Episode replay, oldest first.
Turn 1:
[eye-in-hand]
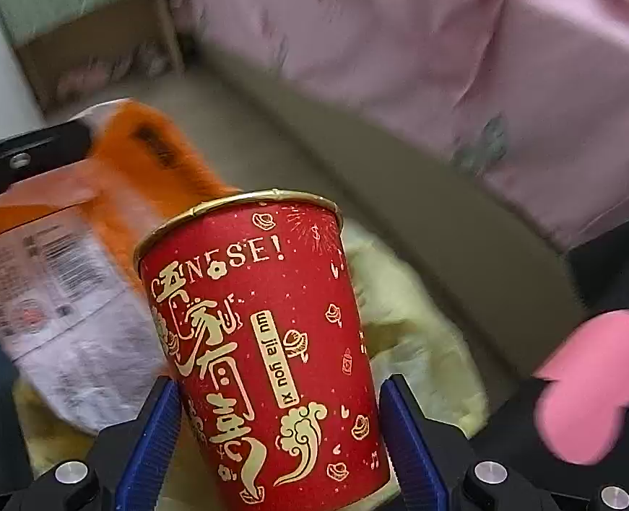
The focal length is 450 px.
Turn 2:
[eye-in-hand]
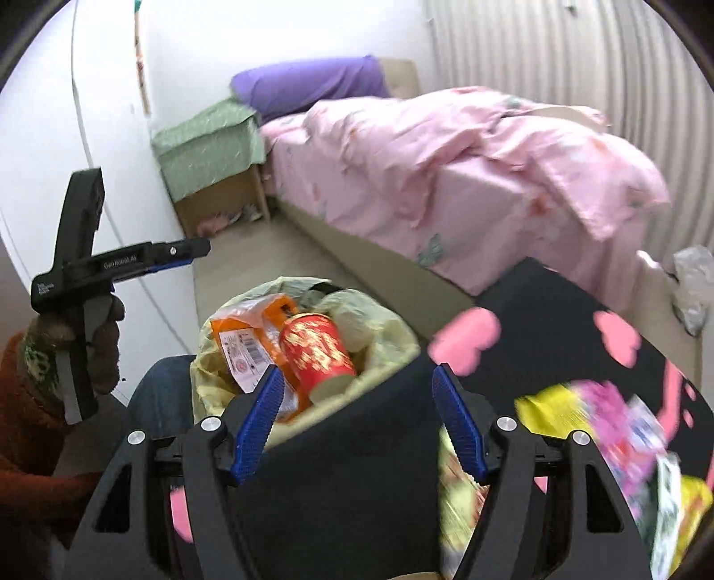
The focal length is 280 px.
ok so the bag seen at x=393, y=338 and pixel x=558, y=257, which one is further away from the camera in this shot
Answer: pixel x=558, y=257
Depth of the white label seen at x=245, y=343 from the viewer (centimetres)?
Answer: 28.9 centimetres
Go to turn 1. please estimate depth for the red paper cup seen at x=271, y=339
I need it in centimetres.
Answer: 10.6 centimetres
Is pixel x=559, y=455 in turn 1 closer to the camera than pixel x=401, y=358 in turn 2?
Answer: yep
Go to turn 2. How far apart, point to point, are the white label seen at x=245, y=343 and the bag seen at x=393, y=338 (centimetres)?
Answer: 16.3 centimetres
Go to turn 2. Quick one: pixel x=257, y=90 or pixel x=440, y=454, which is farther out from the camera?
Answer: pixel x=257, y=90
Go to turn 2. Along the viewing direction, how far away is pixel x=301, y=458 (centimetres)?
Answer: 17.1 centimetres
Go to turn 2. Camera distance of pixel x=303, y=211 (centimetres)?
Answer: 130.9 centimetres
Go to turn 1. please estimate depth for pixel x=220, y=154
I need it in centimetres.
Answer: 116.8 centimetres
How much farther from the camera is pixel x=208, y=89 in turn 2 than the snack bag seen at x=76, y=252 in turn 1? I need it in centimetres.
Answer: 108.9 centimetres
